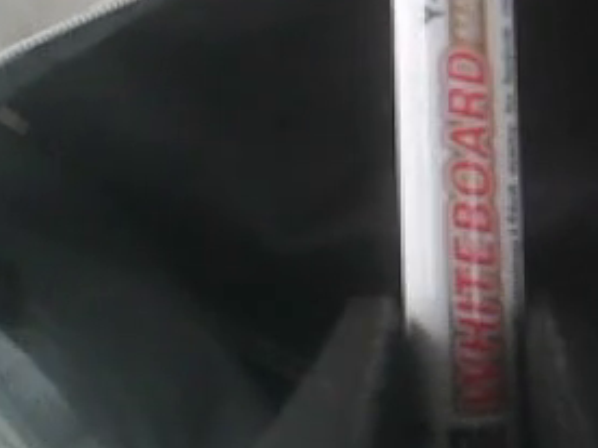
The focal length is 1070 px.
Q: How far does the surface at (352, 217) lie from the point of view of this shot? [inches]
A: 12.7
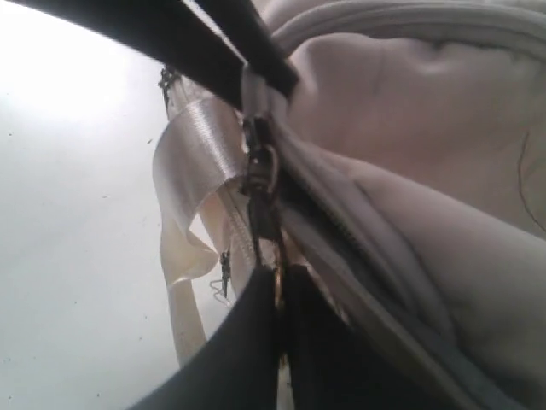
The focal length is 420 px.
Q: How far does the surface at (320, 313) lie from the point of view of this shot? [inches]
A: 3.5
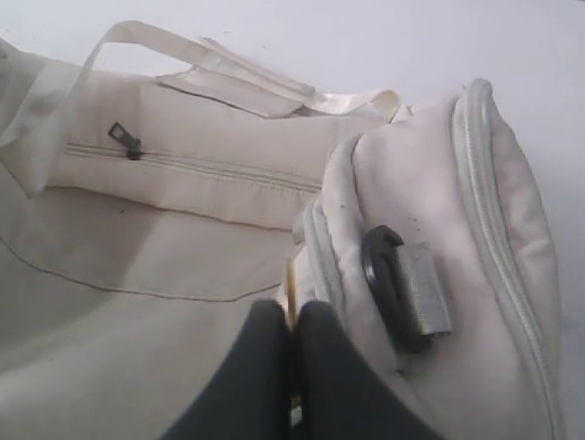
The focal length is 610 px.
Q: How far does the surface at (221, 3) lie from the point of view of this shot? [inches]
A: 23.7
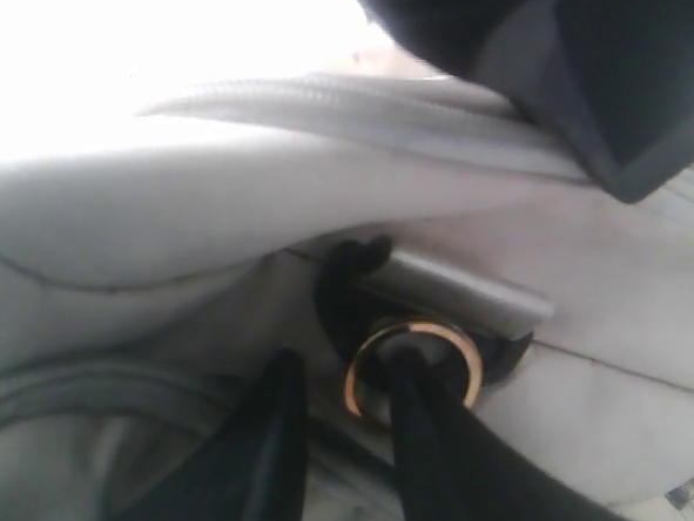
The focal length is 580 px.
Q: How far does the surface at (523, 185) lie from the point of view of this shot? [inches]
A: 4.1
